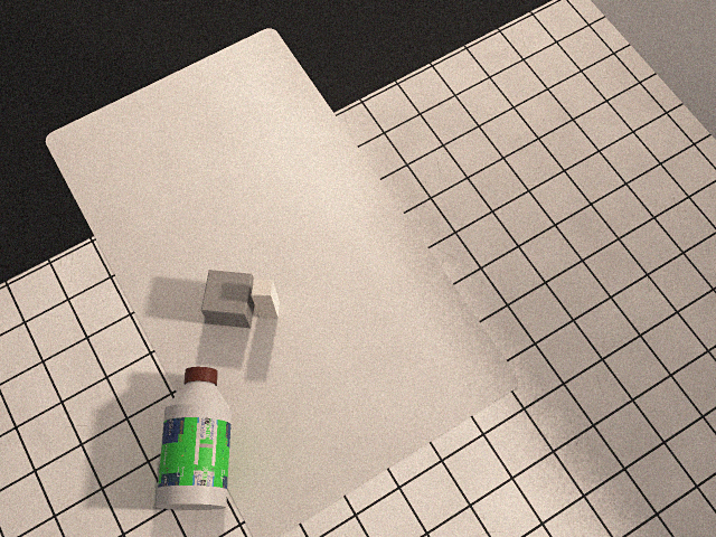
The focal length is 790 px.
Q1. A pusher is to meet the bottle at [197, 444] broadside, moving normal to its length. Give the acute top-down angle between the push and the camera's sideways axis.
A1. 1 deg

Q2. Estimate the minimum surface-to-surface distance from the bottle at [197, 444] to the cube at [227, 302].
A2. 0.053m

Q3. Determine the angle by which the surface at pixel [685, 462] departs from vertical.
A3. 90 deg

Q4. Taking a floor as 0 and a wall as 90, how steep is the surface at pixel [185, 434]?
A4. 8 deg

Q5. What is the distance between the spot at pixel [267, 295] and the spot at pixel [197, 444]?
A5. 0.146m

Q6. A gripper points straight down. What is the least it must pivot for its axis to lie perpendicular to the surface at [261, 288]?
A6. 0 deg

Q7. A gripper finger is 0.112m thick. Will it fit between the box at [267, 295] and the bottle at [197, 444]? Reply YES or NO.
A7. NO

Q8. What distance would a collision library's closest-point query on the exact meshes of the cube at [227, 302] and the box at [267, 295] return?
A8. 0.006m

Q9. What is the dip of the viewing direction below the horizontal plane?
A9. 68 deg

